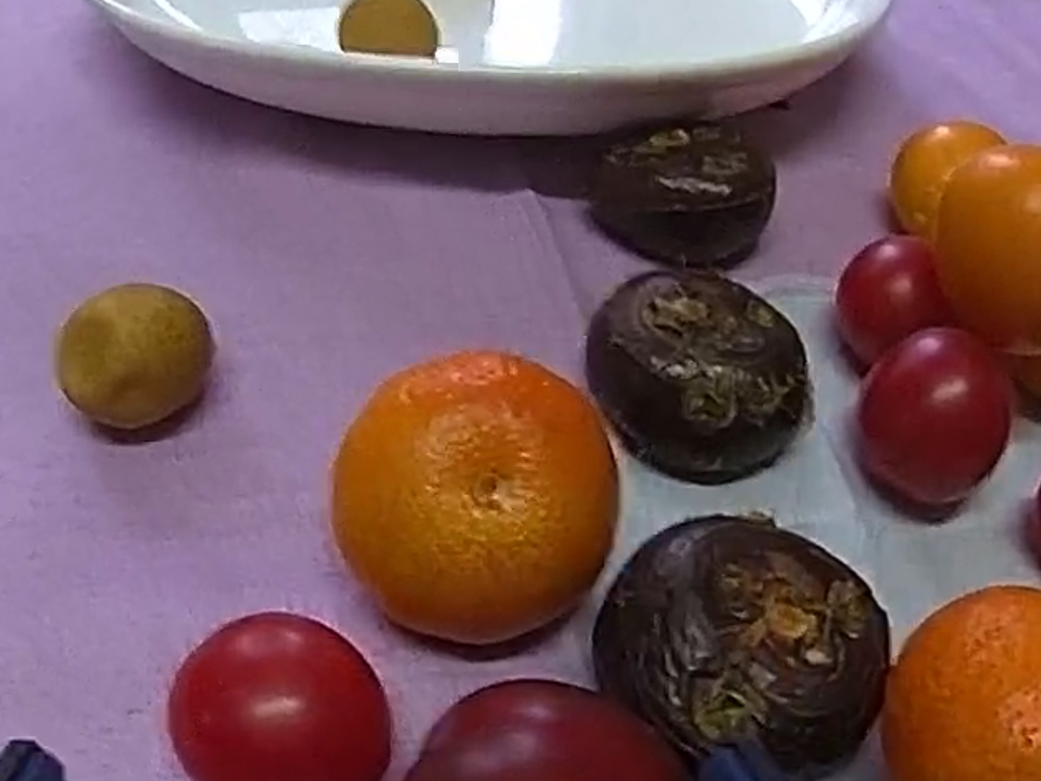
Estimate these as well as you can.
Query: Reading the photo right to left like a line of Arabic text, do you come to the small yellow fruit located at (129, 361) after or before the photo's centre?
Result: after
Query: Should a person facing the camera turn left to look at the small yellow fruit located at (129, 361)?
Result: no
